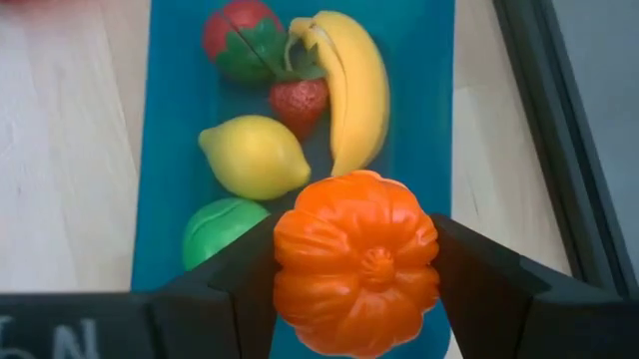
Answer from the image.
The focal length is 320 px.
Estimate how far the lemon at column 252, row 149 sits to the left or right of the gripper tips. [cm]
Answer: Left: 4.2 cm.
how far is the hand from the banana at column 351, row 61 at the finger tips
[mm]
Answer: About 97 mm.
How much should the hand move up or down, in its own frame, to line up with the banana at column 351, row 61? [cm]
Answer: Up: 5.3 cm.
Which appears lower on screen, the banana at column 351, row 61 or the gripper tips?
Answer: The gripper tips.
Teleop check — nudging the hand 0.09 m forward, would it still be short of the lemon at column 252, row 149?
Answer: No.
